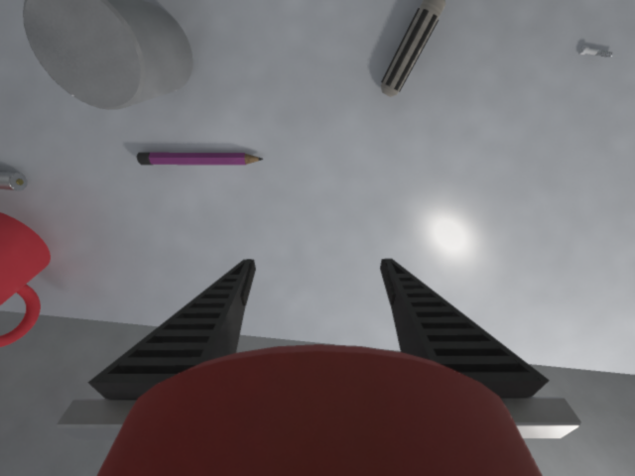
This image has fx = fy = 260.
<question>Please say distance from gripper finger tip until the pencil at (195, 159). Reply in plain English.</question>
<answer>14.6 cm in a straight line.</answer>
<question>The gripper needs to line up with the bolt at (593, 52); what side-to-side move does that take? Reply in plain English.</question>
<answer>Probably 18.0 cm to the right.</answer>
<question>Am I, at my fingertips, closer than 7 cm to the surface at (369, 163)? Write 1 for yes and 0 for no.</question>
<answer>0</answer>
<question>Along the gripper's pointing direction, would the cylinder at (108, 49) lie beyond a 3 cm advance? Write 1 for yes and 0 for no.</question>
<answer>1</answer>
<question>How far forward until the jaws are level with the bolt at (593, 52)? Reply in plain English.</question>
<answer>Approximately 12.8 cm.</answer>
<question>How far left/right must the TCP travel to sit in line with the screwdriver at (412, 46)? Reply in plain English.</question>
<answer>5.7 cm to the right to line up with the screwdriver at (412, 46).</answer>
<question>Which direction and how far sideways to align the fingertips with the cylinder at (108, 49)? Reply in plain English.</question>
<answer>Close to 9.0 cm to the left.</answer>
